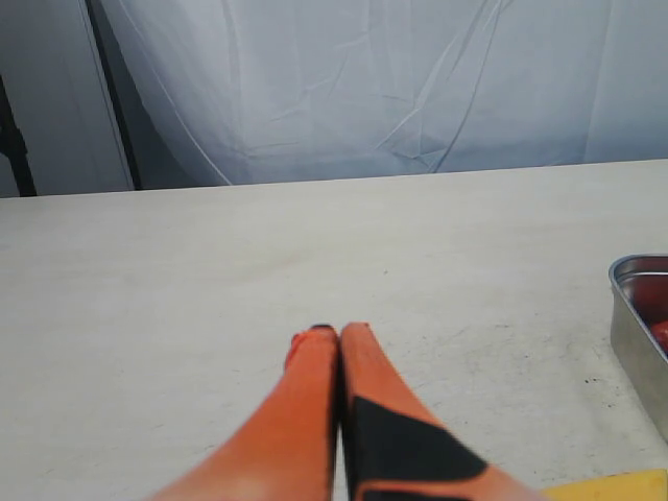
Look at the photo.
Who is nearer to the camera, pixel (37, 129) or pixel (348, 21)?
Pixel (348, 21).
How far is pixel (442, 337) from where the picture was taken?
About 415 mm.
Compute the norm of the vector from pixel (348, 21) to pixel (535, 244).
About 368 mm.
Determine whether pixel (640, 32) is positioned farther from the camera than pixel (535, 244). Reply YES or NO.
YES.
